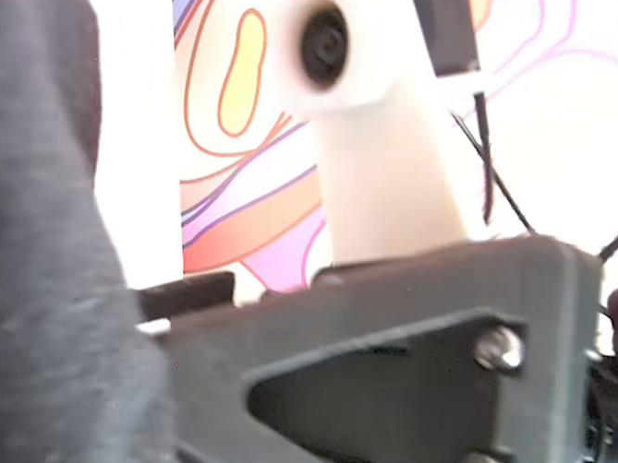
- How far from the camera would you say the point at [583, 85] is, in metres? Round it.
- 0.57 metres.
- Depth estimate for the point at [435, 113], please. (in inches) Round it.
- 7 inches.
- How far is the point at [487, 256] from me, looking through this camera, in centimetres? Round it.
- 13 centimetres.
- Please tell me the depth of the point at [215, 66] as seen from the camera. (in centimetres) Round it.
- 57 centimetres.
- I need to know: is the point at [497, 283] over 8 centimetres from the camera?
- Yes.
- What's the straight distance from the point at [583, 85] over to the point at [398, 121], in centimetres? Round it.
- 44 centimetres.
